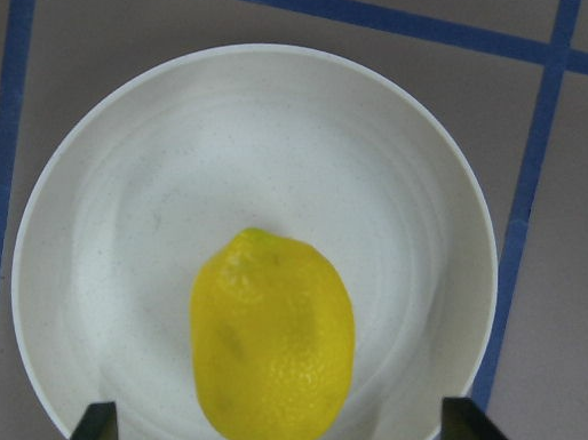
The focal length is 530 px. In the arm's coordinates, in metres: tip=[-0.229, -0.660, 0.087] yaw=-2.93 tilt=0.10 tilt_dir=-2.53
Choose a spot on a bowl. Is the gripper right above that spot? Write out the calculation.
Bowl: pixel (292, 141)
Going straight down, the gripper lands at: (268, 392)
Offset right in the image ≈ 0.020 m
Offset up in the image ≈ 0.088 m
Image right, in the arm's axes = (cos(yaw), sin(yaw)) = (cos(-2.93), sin(-2.93)) = (-0.978, -0.210)
Image up, in the arm's axes = (-sin(yaw), cos(yaw)) = (0.210, -0.978)
Move = offset right · image right + offset up · image up = 0.020 · (-0.978, -0.210) + 0.088 · (0.210, -0.978) = (-0.001, -0.090) m
Target = tip + move = (-0.229, -0.660) + (-0.001, -0.090) = (-0.230, -0.750) m
Distance to move = √((-0.001)² + (-0.090)²) = 0.090 m
Lined up (within 0.02 m)? 0.090 ≥ 0.02, so no
